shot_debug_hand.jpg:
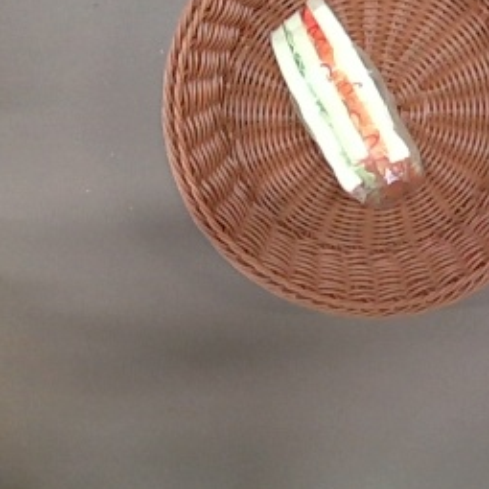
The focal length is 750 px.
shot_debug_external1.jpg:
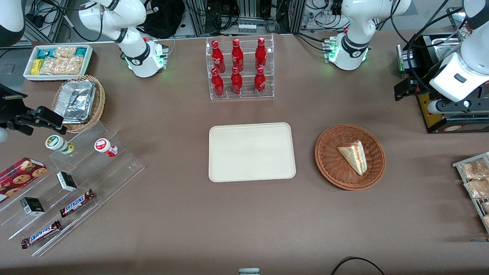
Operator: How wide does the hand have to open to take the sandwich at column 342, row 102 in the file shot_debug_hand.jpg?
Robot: Approximately 5.3cm
